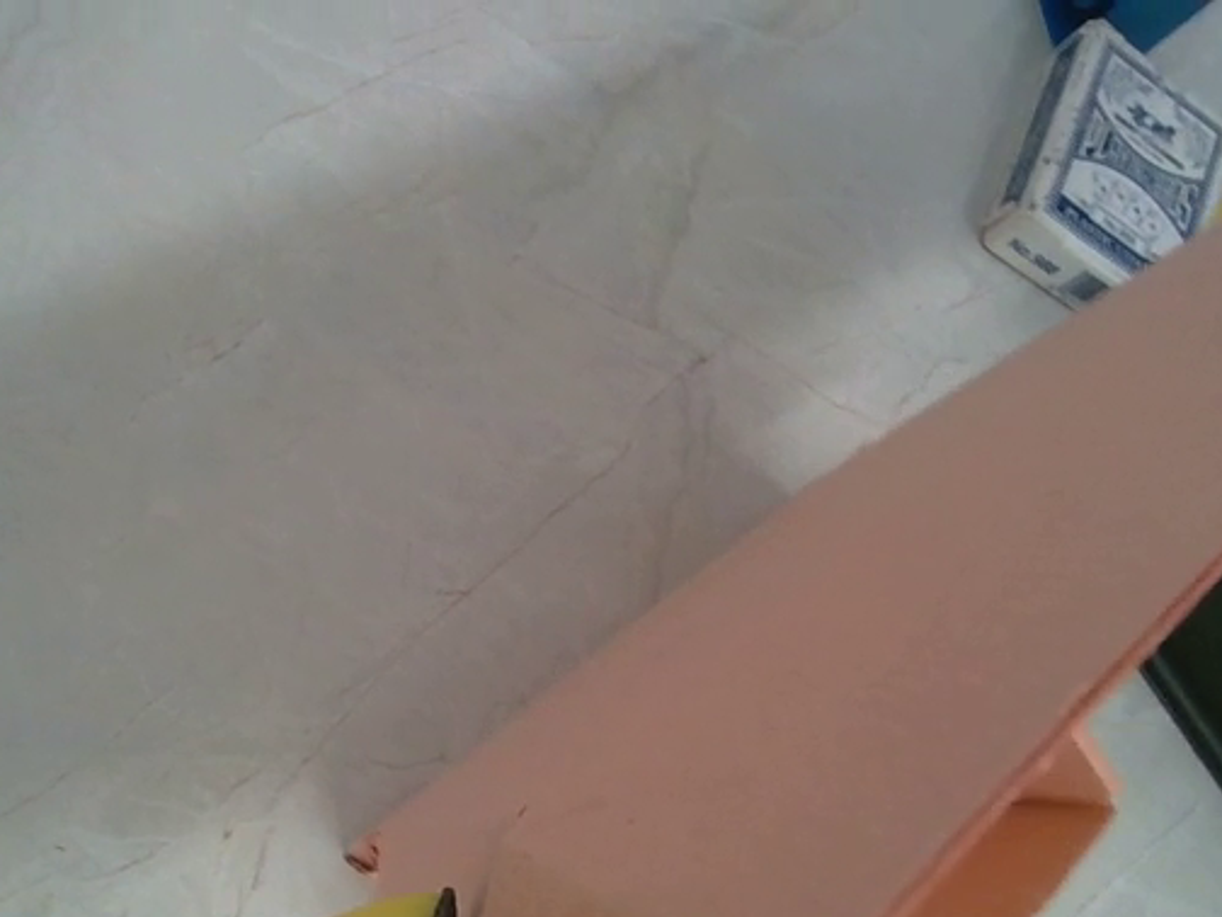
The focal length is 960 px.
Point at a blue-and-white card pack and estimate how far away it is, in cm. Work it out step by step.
Pixel: (1106, 158)
Opposite edges: (1024, 134), (1207, 211)
Size in the image = √((1207 - 1024)² + (211 - 134)²) = 199 px
True size ≈ 6.6 cm
Depth = focal length · true size / size in the image = 960 · 6.6 / 199 = 31.8 cm
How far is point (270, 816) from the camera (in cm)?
20.7
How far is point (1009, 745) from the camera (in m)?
0.060
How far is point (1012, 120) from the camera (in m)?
0.319
